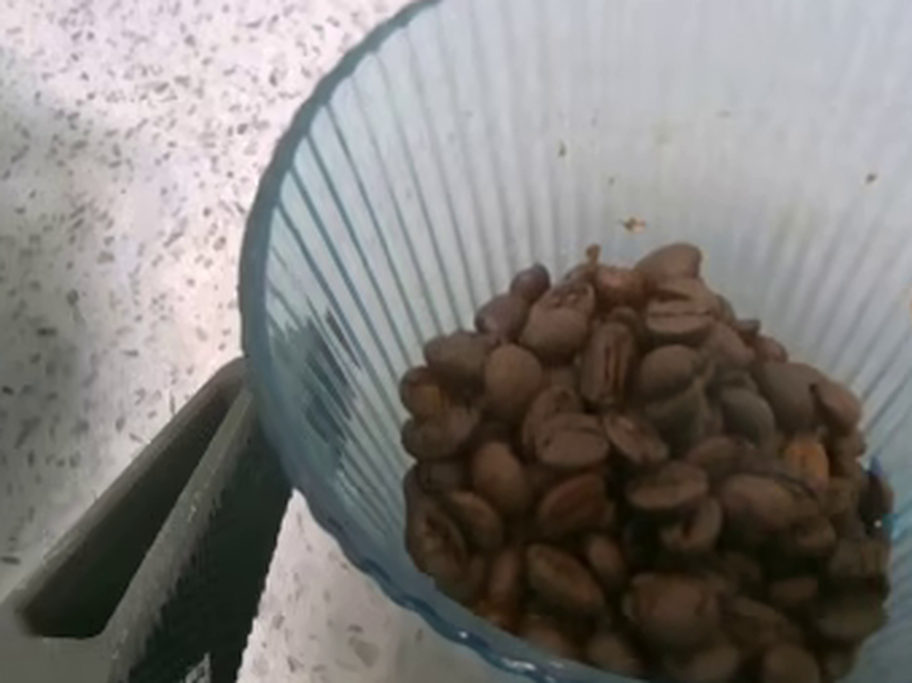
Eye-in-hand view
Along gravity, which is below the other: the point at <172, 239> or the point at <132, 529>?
the point at <172, 239>
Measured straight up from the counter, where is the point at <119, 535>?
0.084 m
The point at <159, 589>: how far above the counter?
0.087 m
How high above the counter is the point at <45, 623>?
0.089 m
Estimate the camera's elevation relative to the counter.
0.167 m
